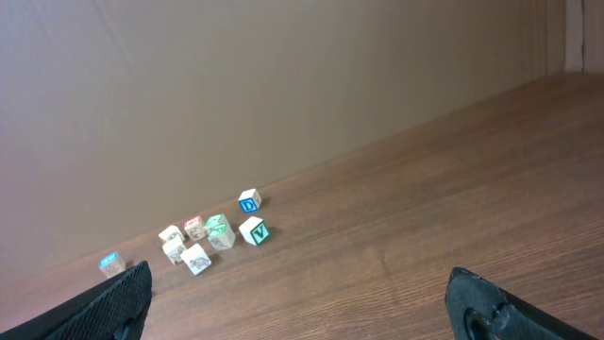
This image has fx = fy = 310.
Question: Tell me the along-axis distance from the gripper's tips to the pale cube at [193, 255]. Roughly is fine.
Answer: 28 centimeters

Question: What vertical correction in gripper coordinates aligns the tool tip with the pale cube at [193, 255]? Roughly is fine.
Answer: down 23 centimeters

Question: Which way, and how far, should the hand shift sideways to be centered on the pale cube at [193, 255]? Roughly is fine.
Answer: left 16 centimeters

